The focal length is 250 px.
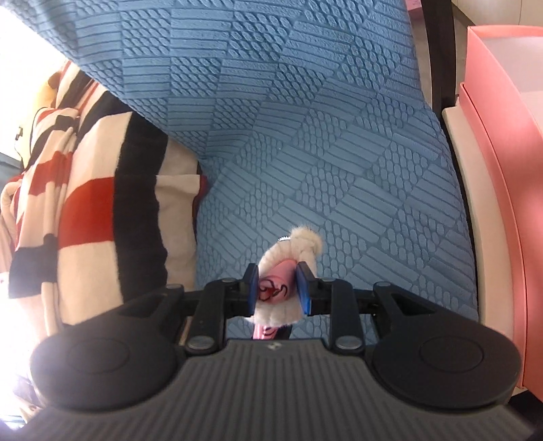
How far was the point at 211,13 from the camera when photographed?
0.594ft

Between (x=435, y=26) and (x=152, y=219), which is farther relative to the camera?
(x=152, y=219)

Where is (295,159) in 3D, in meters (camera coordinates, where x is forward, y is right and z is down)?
(0.327, 0.027, -0.061)

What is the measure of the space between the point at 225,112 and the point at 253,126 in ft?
0.162

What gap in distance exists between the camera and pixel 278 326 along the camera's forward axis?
0.122 m

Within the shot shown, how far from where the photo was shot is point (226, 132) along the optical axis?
0.350m

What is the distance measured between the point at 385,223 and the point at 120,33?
35.4cm

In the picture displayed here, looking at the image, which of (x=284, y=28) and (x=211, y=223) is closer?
(x=284, y=28)

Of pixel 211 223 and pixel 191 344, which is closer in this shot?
pixel 191 344

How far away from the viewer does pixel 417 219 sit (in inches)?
9.18

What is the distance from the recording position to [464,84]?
202 mm

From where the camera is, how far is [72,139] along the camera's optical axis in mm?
417

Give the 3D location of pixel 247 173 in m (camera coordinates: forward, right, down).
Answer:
(0.361, -0.040, -0.048)

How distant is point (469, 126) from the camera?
0.223 m

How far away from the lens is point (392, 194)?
253mm

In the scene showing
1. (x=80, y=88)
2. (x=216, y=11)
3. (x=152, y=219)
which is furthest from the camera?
(x=80, y=88)

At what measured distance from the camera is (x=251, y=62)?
242 millimetres

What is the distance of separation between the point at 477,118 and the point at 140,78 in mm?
387

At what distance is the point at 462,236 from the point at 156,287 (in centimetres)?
37.8

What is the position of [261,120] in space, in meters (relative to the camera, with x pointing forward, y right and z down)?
(0.334, -0.020, -0.119)

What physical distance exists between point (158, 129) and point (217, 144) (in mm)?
99

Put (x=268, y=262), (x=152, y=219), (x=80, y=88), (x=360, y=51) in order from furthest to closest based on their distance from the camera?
(x=80, y=88) > (x=152, y=219) > (x=360, y=51) > (x=268, y=262)

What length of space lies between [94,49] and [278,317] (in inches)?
12.65
